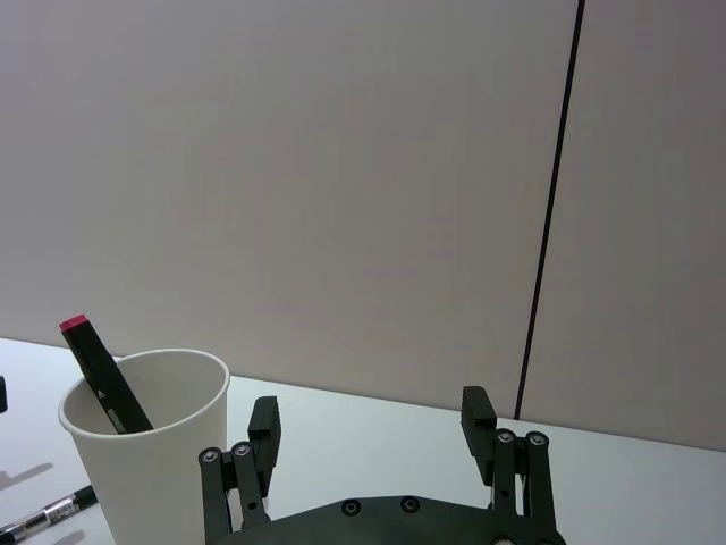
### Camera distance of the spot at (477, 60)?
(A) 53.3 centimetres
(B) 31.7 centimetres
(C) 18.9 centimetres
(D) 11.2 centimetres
B

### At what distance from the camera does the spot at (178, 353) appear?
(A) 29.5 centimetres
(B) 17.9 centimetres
A

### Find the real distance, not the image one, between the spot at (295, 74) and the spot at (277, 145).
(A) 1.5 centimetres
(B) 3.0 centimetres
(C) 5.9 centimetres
C

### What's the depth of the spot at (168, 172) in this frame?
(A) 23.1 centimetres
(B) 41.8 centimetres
B

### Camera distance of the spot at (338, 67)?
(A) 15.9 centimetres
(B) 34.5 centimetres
B

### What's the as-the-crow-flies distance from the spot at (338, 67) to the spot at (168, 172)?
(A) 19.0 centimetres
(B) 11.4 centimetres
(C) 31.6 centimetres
A

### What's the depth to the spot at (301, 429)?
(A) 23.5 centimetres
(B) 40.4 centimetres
B

